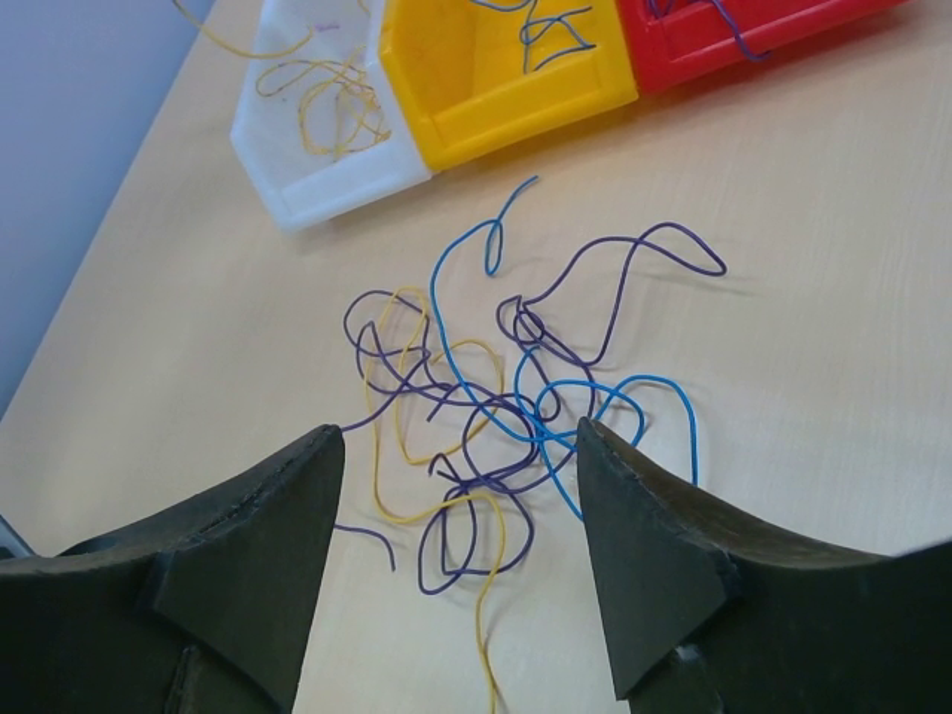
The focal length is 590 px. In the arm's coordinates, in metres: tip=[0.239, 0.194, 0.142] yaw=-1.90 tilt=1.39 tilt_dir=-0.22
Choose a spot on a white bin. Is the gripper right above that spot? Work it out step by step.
White bin: at (305, 189)
Where the gripper would land: (620, 523)
Error right in the picture ≈ -0.158 m
Error up in the picture ≈ 0.215 m
Picture right, in the arm's axes = (cos(yaw), sin(yaw)) = (cos(-1.90), sin(-1.90)) = (-0.323, -0.946)
Picture up, in the arm's axes = (-sin(yaw), cos(yaw)) = (0.946, -0.323)
Move = error right · picture right + error up · picture up = -0.158 · (-0.323, -0.946) + 0.215 · (0.946, -0.323) = (0.254, 0.080) m
New position = tip + move = (0.239, 0.194) + (0.254, 0.080) = (0.493, 0.274) m
Distance to move = √(0.254² + 0.080²) = 0.266 m
Lined up (within 0.02 m)? 0.266 ≥ 0.02, so no
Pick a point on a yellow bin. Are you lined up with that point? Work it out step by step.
Yellow bin: at (451, 52)
Where the gripper would land: (620, 523)
Error right in the picture ≈ -0.057 m
Error up in the picture ≈ 0.286 m
Picture right, in the arm's axes = (cos(yaw), sin(yaw)) = (cos(-1.90), sin(-1.90)) = (-0.323, -0.946)
Picture up, in the arm's axes = (-sin(yaw), cos(yaw)) = (0.946, -0.323)
Move = error right · picture right + error up · picture up = -0.057 · (-0.323, -0.946) + 0.286 · (0.946, -0.323) = (0.289, -0.038) m
New position = tip + move = (0.239, 0.194) + (0.289, -0.038) = (0.528, 0.156) m
Distance to move = √(0.289² + (-0.038)²) = 0.291 m
Lined up (within 0.02 m)? 0.291 ≥ 0.02, so no
